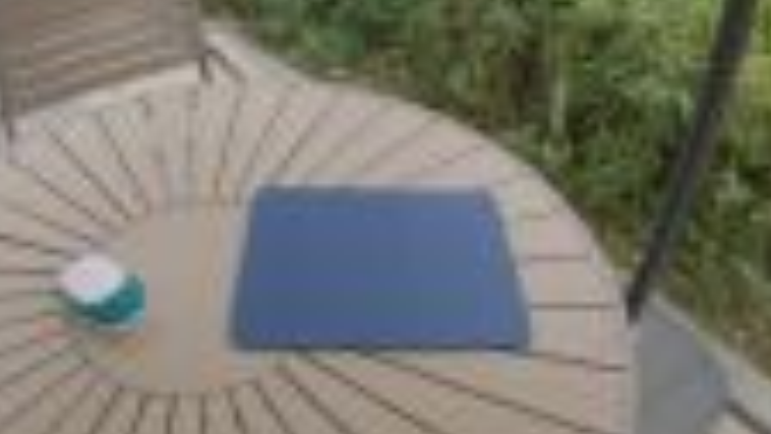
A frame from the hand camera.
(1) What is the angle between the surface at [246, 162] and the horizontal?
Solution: 0°.
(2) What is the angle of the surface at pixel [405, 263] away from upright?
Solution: 90°.
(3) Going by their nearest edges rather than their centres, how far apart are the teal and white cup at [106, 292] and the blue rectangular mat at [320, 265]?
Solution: 7.4 centimeters.
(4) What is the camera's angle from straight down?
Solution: 50°.
